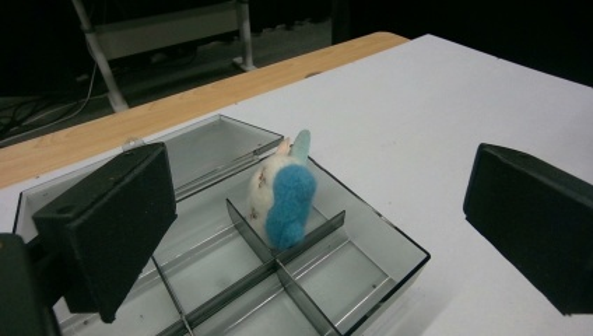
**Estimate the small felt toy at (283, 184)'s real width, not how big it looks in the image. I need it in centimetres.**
4.5 cm.

